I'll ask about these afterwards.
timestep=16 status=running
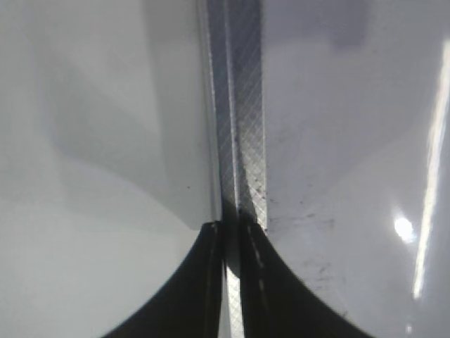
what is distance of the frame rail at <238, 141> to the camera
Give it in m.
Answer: 0.109
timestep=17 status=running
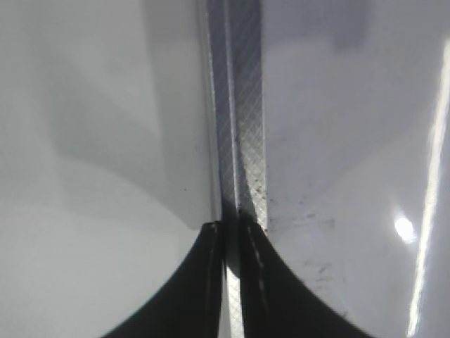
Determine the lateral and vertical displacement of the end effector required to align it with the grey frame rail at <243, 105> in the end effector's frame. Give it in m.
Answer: right 0.003 / up 0.053
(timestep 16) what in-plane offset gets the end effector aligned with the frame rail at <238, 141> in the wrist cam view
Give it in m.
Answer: right 0.002 / up 0.042
